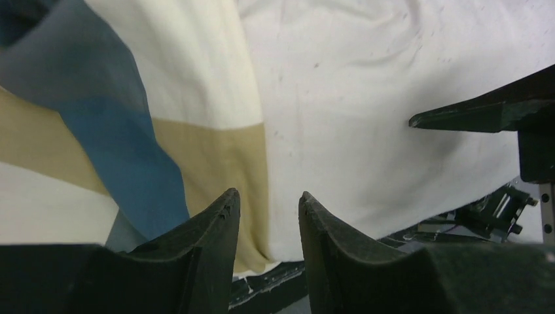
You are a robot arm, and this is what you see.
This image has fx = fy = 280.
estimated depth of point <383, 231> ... 259 mm
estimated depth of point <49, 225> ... 300 mm
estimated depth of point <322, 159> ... 202 mm
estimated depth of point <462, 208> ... 452 mm
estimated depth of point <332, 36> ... 185 mm
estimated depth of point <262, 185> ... 201 mm
